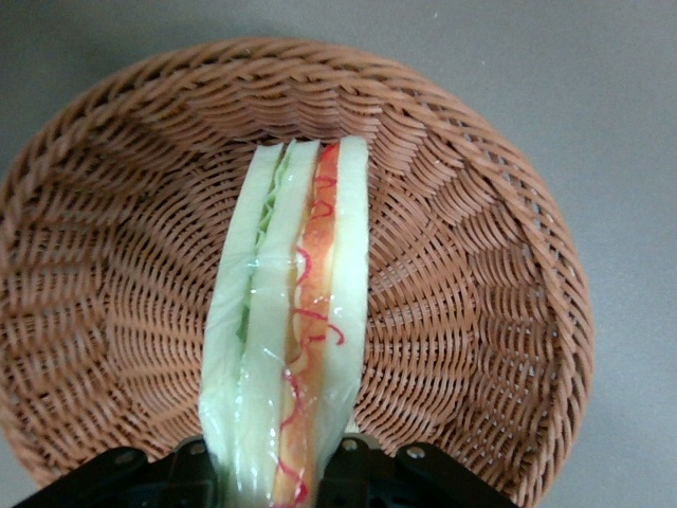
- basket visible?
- Yep.
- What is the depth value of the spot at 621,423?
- 9.9 in.
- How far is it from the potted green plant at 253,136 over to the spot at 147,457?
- No potted green plant in view, so I can't say.
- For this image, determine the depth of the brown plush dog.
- I can't answer that: there isn't a brown plush dog in the photo.
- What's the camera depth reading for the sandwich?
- 4.9 in.
